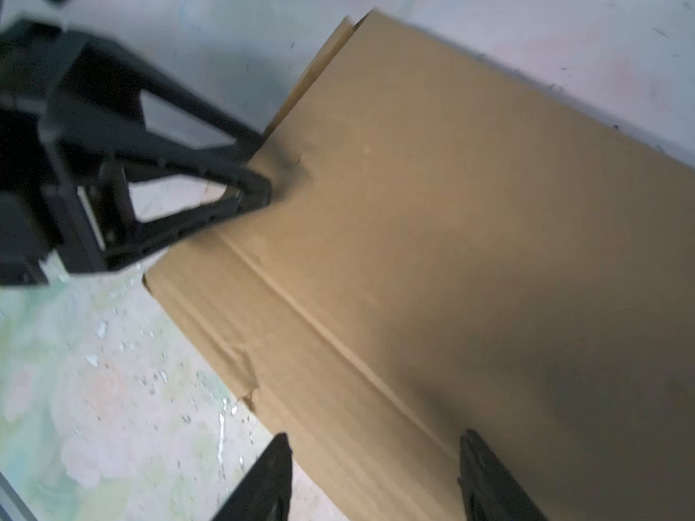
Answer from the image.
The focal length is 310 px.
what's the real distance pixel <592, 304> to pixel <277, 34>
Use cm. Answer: 30.9
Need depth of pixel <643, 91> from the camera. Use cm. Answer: 18.7
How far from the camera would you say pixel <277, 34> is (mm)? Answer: 288
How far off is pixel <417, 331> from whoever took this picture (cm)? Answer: 14.3
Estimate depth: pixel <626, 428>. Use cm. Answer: 11.4
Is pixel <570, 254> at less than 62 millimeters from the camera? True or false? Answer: false
